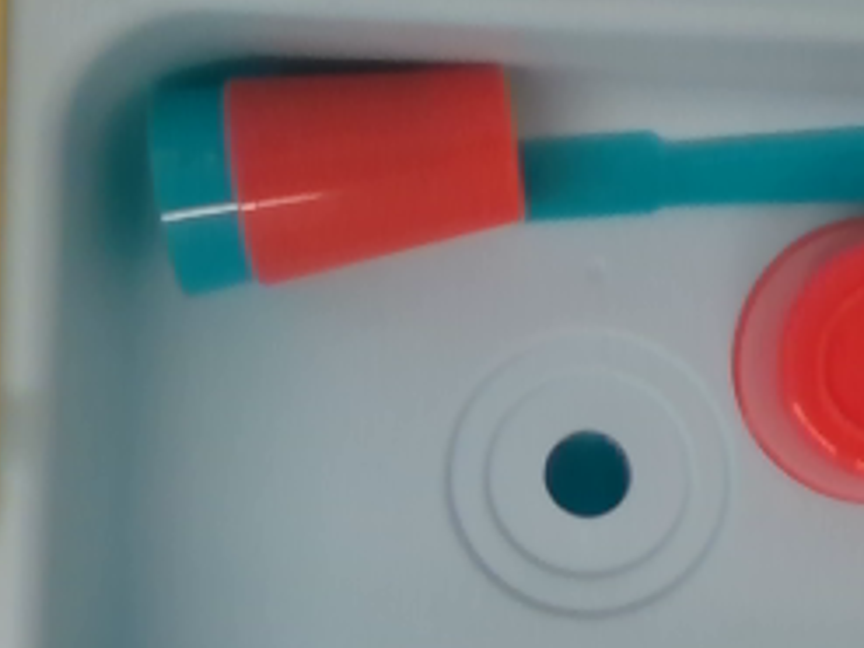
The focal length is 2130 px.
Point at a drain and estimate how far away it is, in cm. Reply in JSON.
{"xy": [592, 443], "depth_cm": 44.4}
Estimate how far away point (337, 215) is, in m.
0.41
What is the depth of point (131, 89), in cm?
40.3
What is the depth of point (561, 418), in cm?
44.3
